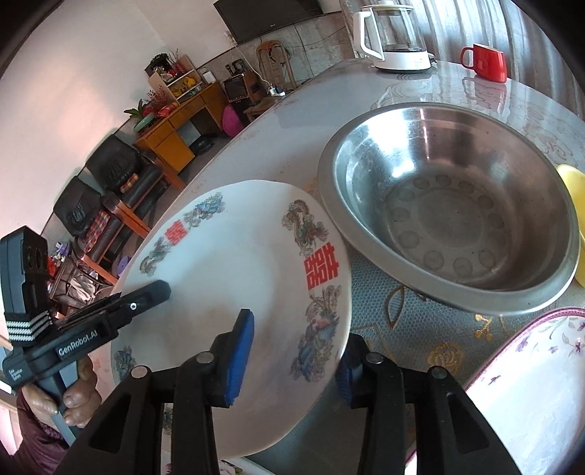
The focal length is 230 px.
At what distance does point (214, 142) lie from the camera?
250.7cm

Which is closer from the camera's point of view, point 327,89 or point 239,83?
point 327,89

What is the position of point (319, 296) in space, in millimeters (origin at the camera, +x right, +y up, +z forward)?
(16, -20, 108)

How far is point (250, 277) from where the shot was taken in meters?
0.158

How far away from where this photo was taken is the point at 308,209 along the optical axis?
132mm

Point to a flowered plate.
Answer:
[168, 420]

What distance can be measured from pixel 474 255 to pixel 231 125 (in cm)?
266.9

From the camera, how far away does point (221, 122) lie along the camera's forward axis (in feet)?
7.639

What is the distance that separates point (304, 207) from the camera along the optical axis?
0.443ft

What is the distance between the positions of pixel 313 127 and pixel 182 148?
8.056 feet

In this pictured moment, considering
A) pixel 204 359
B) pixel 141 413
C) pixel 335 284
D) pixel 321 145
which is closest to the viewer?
pixel 141 413

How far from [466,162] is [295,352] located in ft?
0.617

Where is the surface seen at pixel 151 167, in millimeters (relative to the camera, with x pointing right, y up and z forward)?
(-1438, 936, 1949)

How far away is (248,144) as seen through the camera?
1.005ft

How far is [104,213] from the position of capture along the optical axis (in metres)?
1.737

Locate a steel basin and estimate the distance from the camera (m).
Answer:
[457, 205], 0.129 m

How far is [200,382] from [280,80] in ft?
7.564

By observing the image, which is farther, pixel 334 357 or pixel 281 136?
pixel 281 136

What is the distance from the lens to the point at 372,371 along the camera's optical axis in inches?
2.64

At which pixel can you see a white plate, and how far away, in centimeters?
(227,278), 16.7 centimeters

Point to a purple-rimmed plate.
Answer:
[530,384]
